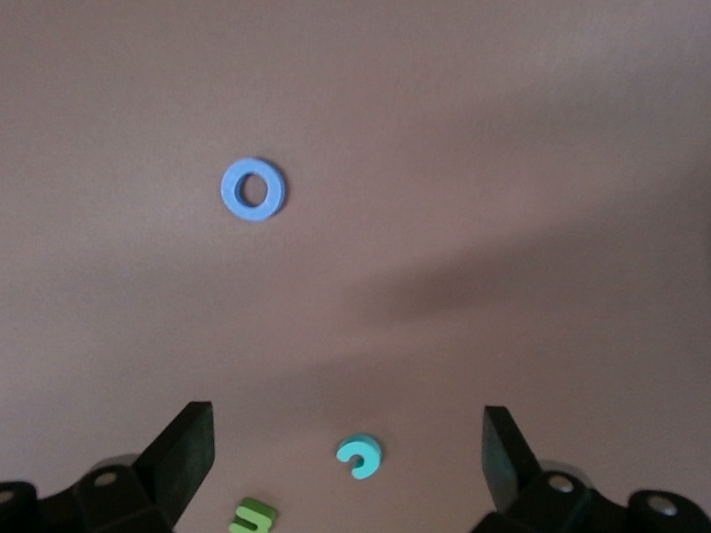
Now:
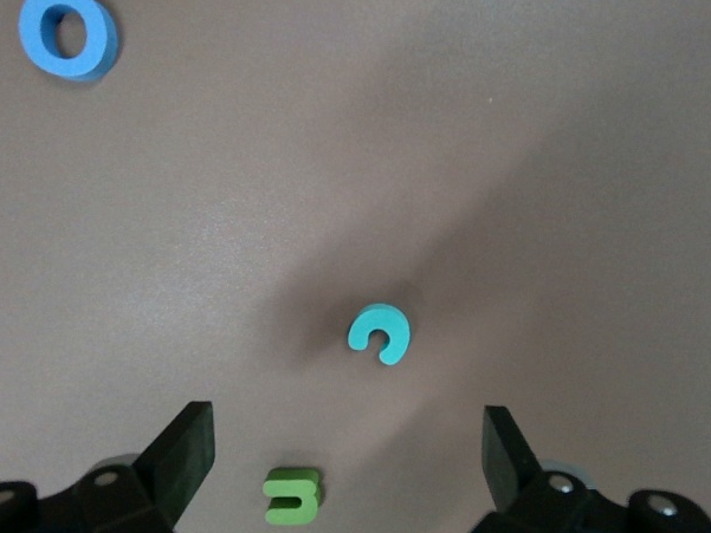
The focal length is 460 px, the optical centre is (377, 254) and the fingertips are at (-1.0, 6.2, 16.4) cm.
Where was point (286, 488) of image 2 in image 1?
[250, 515]
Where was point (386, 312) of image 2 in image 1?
[367, 446]
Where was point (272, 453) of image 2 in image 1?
[251, 488]
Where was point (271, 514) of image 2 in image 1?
[234, 526]
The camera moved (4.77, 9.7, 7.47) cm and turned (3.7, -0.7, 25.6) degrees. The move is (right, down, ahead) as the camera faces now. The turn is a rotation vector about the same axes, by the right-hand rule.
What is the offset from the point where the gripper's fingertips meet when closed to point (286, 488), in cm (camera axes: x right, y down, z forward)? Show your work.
In image 1: (250, 515)
Lens distortion: small
Corrected for the turn = (250, 515) rotated by (-3.7, 0.7, -25.6) degrees = (387, 584)
Disparity in x = 387 − 286 = 101 px
Pixels from centre = 387 − 377 = 10 px
Depth = (focal length × move right − pixels from centre × move ahead) ÷ disparity = (460 × 4.77 − 10 × 7.47) ÷ 101 = (2194.2 − 74.7) ÷ 101 = 2119.5 ÷ 101 = 21.0 cm
Right of the camera = (x − centre x) × depth ÷ focal length = (286 − 377) × 21.0 ÷ 460 = -4.2 cm
Down from the camera = (y − centre y) × depth ÷ focal length = (488 − 254) × 21.0 ÷ 460 = 10.7 cm
Offset = (right, down, depth) − fingertips = (-4.2, 10.7, 21.0) − (-1.0, 6.2, 16.4) = (-3.2, 4.5, 4.6) cm
Would closing now pinch that exact spot? no
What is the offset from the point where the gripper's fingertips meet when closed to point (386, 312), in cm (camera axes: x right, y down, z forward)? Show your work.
In image 1: (367, 446)
Lens distortion: small
Corrected for the turn = (367, 446) rotated by (-3.7, 0.7, -25.6) degrees = (465, 465)
Disparity in y = 465 − 312 = 153 px
Pixels from centre = 465 − 254 = 211 px
Depth = (focal length × move down − pixels from centre × move ahead) ÷ disparity = (460 × 9.7 − 211 × 7.47) ÷ 153 = (4462 − 1576.17) ÷ 153 = 2885.83 ÷ 153 = 18.9 cm
Right of the camera = (x − centre x) × depth ÷ focal length = (386 − 377) × 18.9 ÷ 460 = 0.4 cm
Down from the camera = (y − centre y) × depth ÷ focal length = (312 − 254) × 18.9 ÷ 460 = 2.4 cm
Offset = (right, down, depth) − fingertips = (0.4, 2.4, 18.9) − (-1.0, 6.2, 16.4) = (1.4, -3.8, 2.5) cm
Would closing now pinch that exact spot? no
